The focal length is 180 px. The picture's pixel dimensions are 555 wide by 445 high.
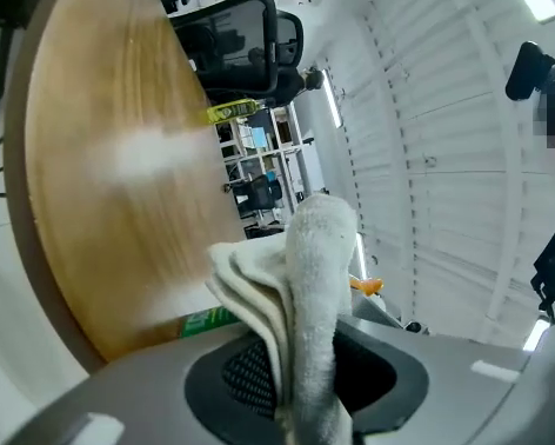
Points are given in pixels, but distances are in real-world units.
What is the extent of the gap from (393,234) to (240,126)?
125.81 inches

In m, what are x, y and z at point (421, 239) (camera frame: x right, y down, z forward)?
(2.214, 0.251, 2.203)

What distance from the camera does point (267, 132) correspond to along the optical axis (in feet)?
9.919

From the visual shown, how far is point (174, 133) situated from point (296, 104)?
4.644 metres

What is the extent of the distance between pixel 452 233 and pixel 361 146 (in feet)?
7.588

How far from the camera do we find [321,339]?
0.072 m

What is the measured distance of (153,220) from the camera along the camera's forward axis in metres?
0.150

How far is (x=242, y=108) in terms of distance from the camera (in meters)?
0.484

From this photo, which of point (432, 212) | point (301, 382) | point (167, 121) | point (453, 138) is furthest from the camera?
point (432, 212)

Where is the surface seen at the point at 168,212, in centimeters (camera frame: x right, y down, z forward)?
(-11.8, -1.1, 18.2)

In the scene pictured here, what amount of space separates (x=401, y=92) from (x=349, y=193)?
244.9 cm

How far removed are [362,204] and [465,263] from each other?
244.5 cm

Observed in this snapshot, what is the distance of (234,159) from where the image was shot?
10.489ft

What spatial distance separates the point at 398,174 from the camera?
2227mm

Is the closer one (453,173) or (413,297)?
(453,173)

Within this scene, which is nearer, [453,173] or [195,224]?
[195,224]

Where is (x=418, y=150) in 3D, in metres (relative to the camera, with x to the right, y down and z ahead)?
(1.861, -1.018, 1.868)

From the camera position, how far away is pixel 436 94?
130.8 cm

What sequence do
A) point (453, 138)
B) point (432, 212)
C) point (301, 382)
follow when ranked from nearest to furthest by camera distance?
1. point (301, 382)
2. point (453, 138)
3. point (432, 212)

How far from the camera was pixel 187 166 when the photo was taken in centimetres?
26.7

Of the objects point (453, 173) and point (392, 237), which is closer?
point (453, 173)

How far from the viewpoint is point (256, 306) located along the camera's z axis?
8.4 cm

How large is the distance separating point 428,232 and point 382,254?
1.427 meters
